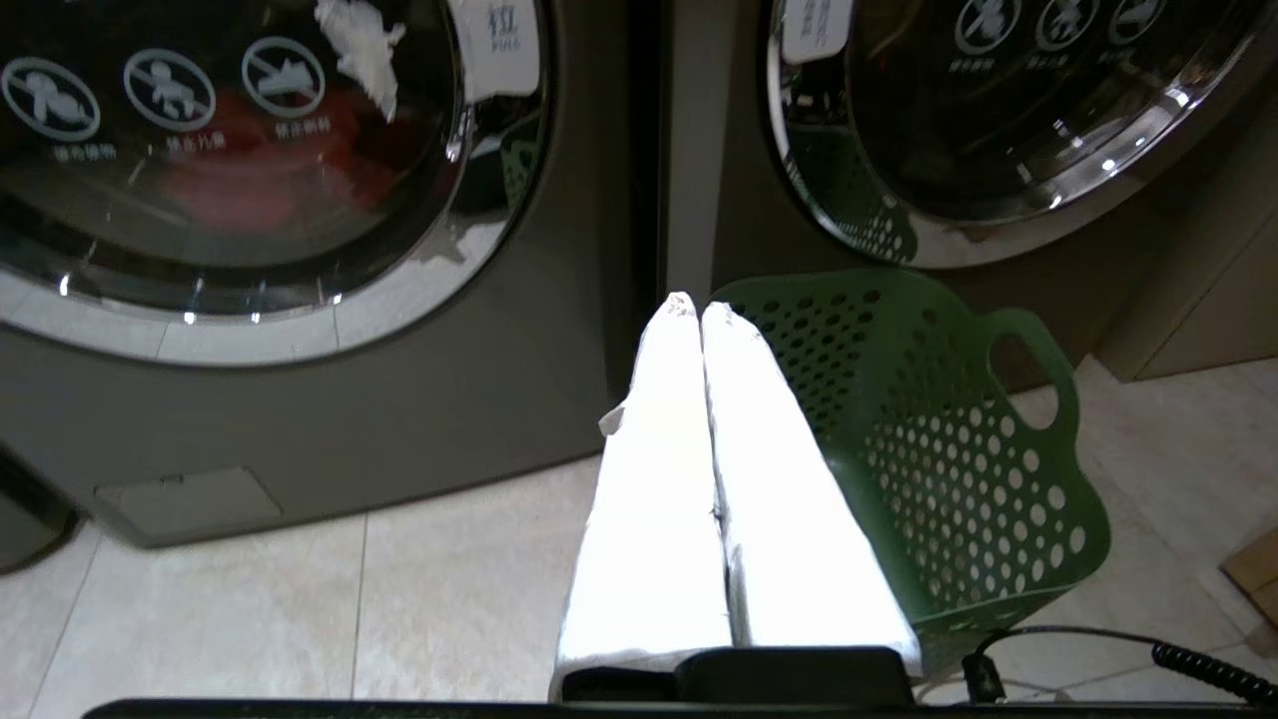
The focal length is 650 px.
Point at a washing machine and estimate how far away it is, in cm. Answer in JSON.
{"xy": [939, 136], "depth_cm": 61.1}
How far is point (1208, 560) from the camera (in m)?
0.797
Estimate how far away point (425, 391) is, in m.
0.717
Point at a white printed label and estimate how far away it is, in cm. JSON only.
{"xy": [499, 68], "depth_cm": 49.9}
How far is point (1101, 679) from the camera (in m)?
0.702
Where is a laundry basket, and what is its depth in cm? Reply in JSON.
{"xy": [973, 502], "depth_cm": 66.2}
